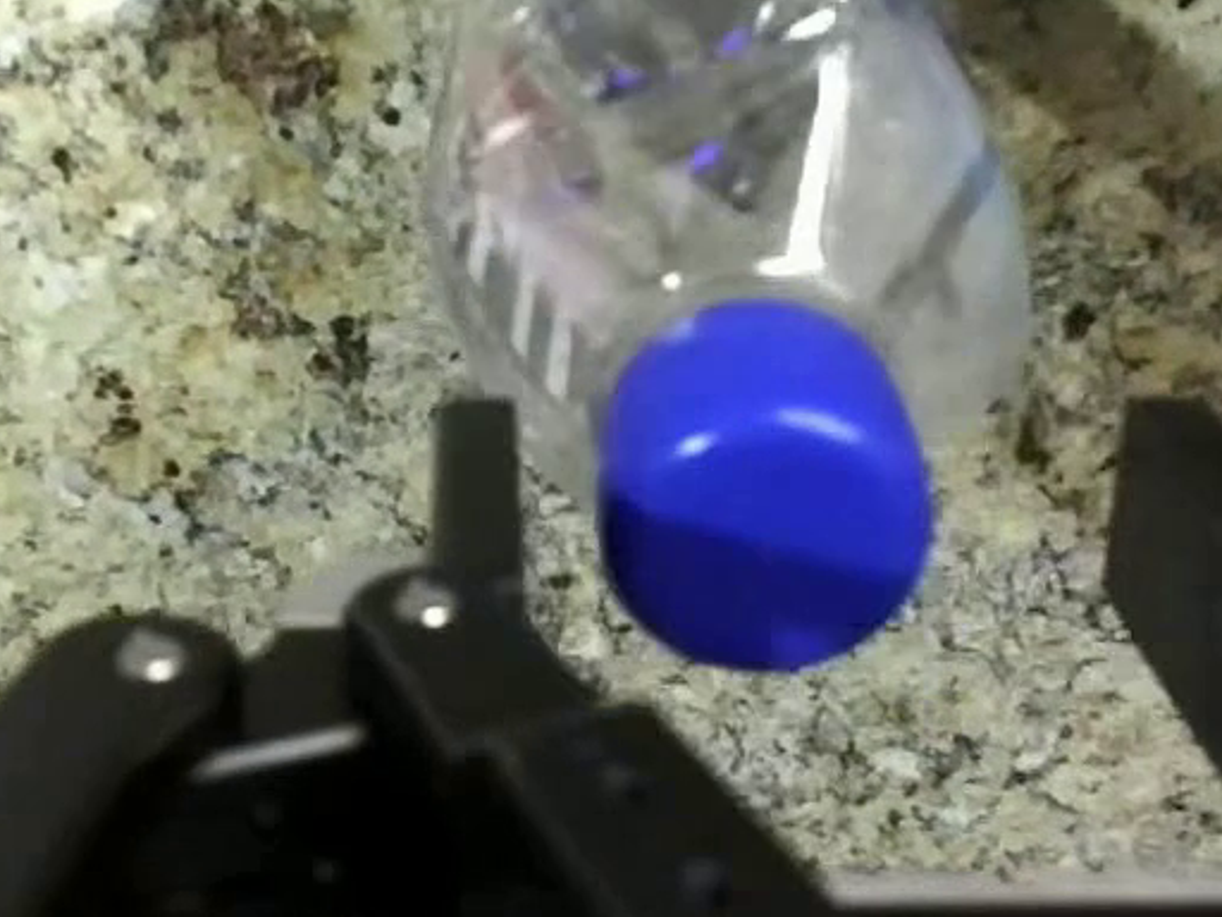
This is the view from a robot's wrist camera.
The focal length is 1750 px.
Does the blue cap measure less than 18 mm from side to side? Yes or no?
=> no
